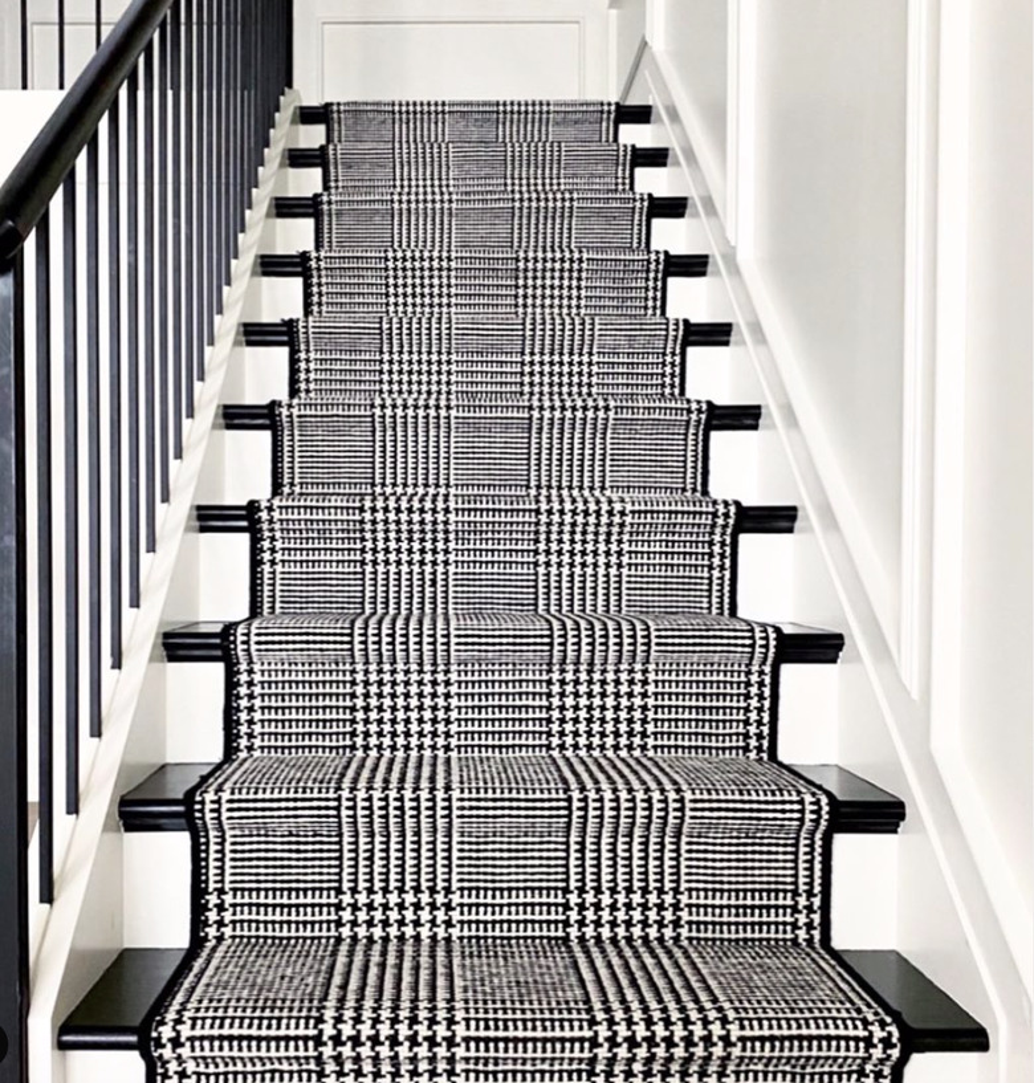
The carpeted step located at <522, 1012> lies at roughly 228 centimetres from the camera.
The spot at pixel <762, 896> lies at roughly 253 centimetres from the camera.
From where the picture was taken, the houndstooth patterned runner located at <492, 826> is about 252 centimetres away.
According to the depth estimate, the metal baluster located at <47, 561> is 232 centimetres from the camera.
